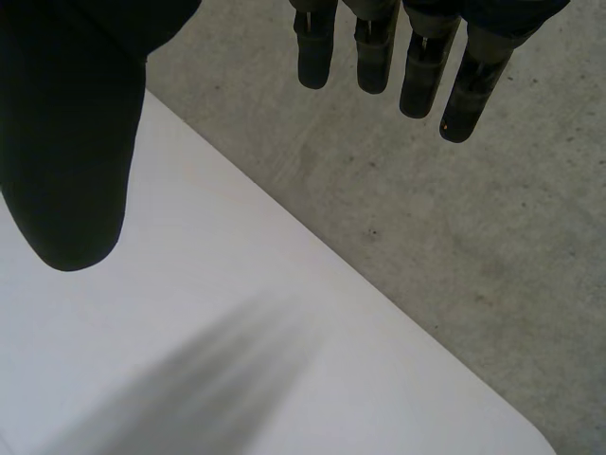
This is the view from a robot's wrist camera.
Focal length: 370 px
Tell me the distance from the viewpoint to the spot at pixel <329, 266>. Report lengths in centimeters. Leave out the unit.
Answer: 64.7
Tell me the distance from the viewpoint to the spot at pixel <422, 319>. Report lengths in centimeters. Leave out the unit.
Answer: 65.6
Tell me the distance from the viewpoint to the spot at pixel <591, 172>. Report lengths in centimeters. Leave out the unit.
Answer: 52.2
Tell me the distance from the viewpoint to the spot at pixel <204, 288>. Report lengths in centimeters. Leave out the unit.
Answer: 47.1
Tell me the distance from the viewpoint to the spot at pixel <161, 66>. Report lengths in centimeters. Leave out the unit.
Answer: 78.7
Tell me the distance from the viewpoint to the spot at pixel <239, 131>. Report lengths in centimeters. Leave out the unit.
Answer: 73.7
